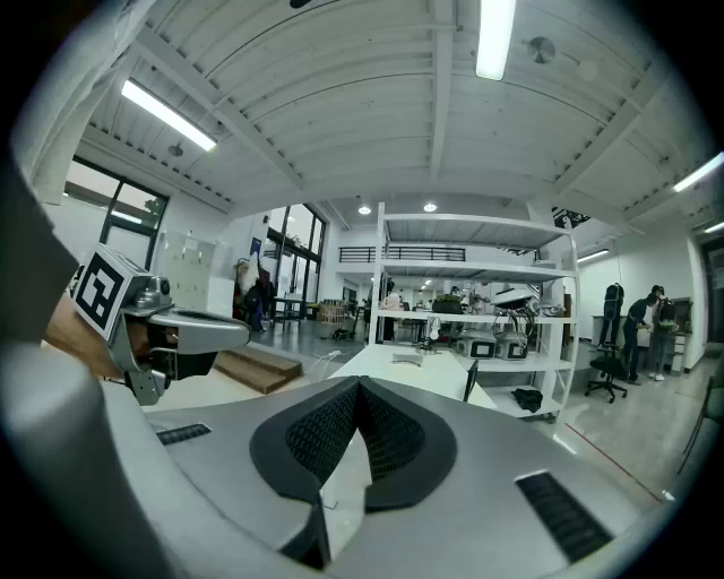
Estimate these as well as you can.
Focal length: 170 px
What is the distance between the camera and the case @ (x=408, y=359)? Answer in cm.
The case @ (x=408, y=359) sits about 81.6cm away.
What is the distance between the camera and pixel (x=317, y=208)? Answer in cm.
Pixel (x=317, y=208) sits about 594.4cm away.
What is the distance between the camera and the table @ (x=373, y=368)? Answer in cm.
The table @ (x=373, y=368) sits about 76.4cm away.
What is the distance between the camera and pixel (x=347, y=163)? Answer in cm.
Pixel (x=347, y=163) sits about 196.8cm away.
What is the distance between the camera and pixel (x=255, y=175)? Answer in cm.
Pixel (x=255, y=175) sits about 211.5cm away.
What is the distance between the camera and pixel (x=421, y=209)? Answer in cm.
Pixel (x=421, y=209) sits about 473.9cm away.
